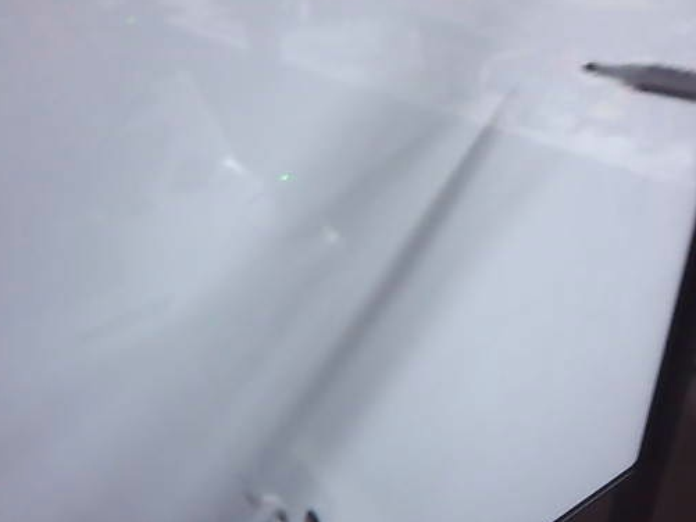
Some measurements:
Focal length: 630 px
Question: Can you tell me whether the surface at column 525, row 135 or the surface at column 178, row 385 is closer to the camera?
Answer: the surface at column 178, row 385

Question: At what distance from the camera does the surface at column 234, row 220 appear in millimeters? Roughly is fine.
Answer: 277 millimetres

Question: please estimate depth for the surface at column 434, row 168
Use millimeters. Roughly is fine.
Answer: 331 millimetres

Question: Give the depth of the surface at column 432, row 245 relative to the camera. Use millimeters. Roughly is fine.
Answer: 354 millimetres

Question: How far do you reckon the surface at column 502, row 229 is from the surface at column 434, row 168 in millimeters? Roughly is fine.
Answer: 77 millimetres

